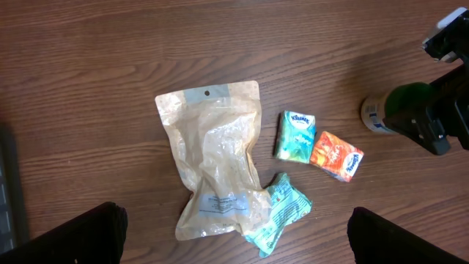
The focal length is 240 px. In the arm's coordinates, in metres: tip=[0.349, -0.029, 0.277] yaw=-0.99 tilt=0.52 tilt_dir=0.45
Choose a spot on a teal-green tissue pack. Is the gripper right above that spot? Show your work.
Teal-green tissue pack: at (295, 136)
Going straight down, the gripper lands at: (220, 167)
Offset right in the picture ≈ 0.113 m
Offset up in the picture ≈ 0.046 m
Picture right, in the arm's axes = (cos(yaw), sin(yaw)) = (cos(-0.99), sin(-0.99)) = (0.549, -0.836)
Picture up, in the arm's axes = (-sin(yaw), cos(yaw)) = (0.836, 0.549)
Move = offset right · picture right + offset up · picture up = 0.113 · (0.549, -0.836) + 0.046 · (0.836, 0.549) = (0.100, -0.069) m
Target = tip + move = (0.349, -0.029) + (0.100, -0.069) = (0.449, -0.098) m
Length of the move = √(0.100² + (-0.069)²) = 0.121 m
Lined up (within 0.02 m)? 0.121 ≥ 0.02, so no
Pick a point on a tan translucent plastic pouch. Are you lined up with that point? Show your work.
Tan translucent plastic pouch: at (216, 158)
Going straight down, the gripper lands at: (220, 167)
Offset right in the picture ≈ -0.006 m
Offset up in the picture ≈ 0.012 m
Picture right, in the arm's axes = (cos(yaw), sin(yaw)) = (cos(-0.99), sin(-0.99)) = (0.549, -0.836)
Picture up, in the arm's axes = (-sin(yaw), cos(yaw)) = (0.836, 0.549)
Move = offset right · picture right + offset up · picture up = -0.006 · (0.549, -0.836) + 0.012 · (0.836, 0.549) = (0.007, 0.012) m
Target = tip + move = (0.349, -0.029) + (0.007, 0.012) = (0.356, -0.017) m
Length of the move = √(0.007² + 0.012²) = 0.014 m
Lined up (within 0.02 m)? 0.014 < 0.02, so yes
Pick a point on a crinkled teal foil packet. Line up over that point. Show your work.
Crinkled teal foil packet: at (282, 213)
Going straight down, the gripper lands at: (220, 167)
Offset right in the picture ≈ 0.094 m
Offset up in the picture ≈ -0.069 m
Picture right, in the arm's axes = (cos(yaw), sin(yaw)) = (cos(-0.99), sin(-0.99)) = (0.549, -0.836)
Picture up, in the arm's axes = (-sin(yaw), cos(yaw)) = (0.836, 0.549)
Move = offset right · picture right + offset up · picture up = 0.094 · (0.549, -0.836) + (-0.069) · (0.836, 0.549) = (-0.006, -0.116) m
Target = tip + move = (0.349, -0.029) + (-0.006, -0.116) = (0.343, -0.145) m
Length of the move = √((-0.006)² + (-0.116)²) = 0.116 m
Lined up before the move (within 0.02 m)? 0.116 ≥ 0.02, so no
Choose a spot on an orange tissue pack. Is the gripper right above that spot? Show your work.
Orange tissue pack: at (337, 155)
Going straight down, the gripper lands at: (220, 167)
Offset right in the picture ≈ 0.179 m
Offset up in the picture ≈ 0.016 m
Picture right, in the arm's axes = (cos(yaw), sin(yaw)) = (cos(-0.99), sin(-0.99)) = (0.549, -0.836)
Picture up, in the arm's axes = (-sin(yaw), cos(yaw)) = (0.836, 0.549)
Move = offset right · picture right + offset up · picture up = 0.179 · (0.549, -0.836) + 0.016 · (0.836, 0.549) = (0.112, -0.141) m
Target = tip + move = (0.349, -0.029) + (0.112, -0.141) = (0.461, -0.170) m
Length of the move = √(0.112² + (-0.141)²) = 0.180 m
Lined up (within 0.02 m)? 0.180 ≥ 0.02, so no
